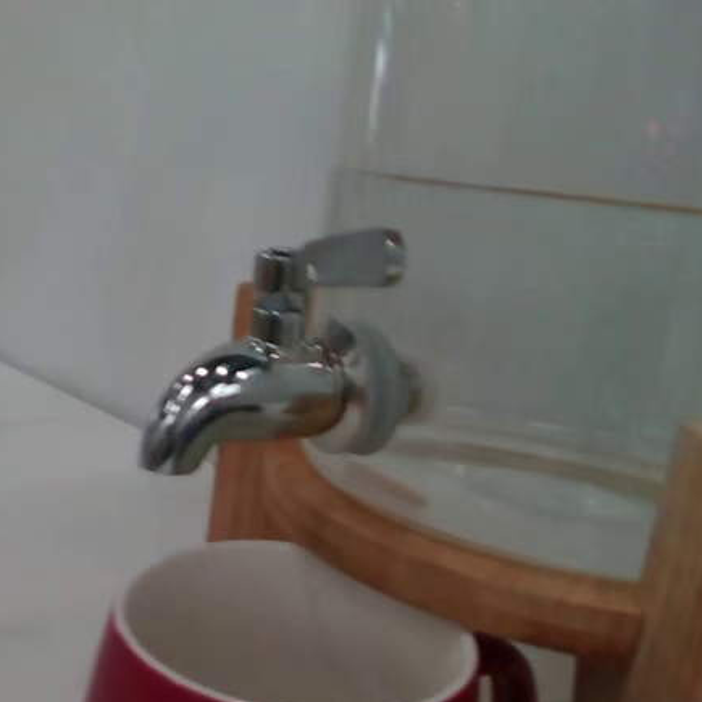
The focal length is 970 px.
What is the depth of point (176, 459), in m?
0.221
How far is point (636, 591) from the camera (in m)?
0.206
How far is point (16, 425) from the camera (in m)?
0.589
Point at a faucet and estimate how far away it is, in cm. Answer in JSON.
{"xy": [336, 386], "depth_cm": 22.8}
